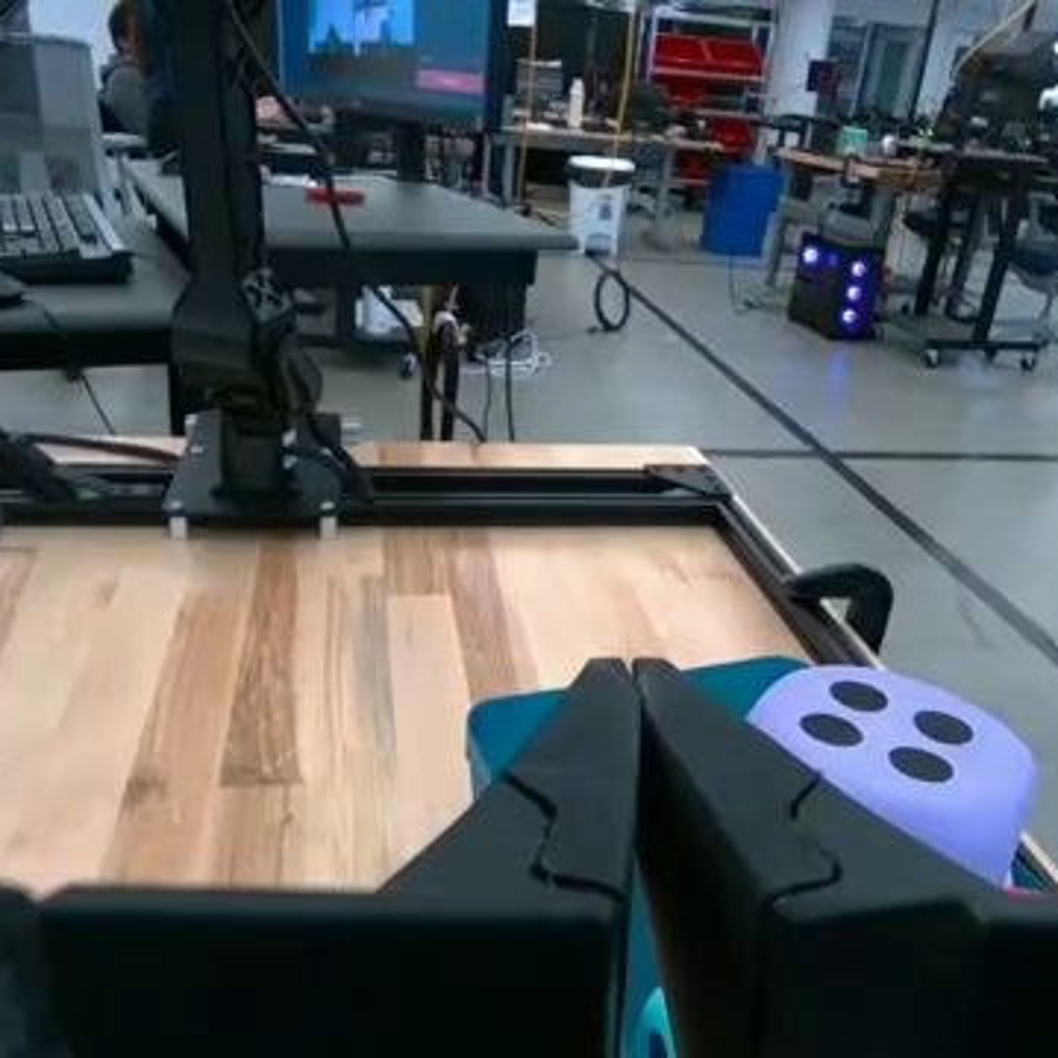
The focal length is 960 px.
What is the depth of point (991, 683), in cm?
216.5
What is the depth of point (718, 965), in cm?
7.0
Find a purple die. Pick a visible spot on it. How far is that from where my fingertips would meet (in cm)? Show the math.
Where the fingertips would meet: at (632, 694), depth ~ 10.9 cm
Purple die: at (900, 745), depth ~ 27.7 cm
Forward = object depth - fingertip depth = 27.7 - 10.9 = 16.8 cm
Right of the fingertips ~ 9.4 cm
Down from the fingertips ~ 4.3 cm
Straight-line distance = sqrt(forward**2 + right**2 + down**2) = sqrt(16.8**2 + 9.4**2 + 4.3**2) = 19.7 cm
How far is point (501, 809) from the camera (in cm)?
6.9
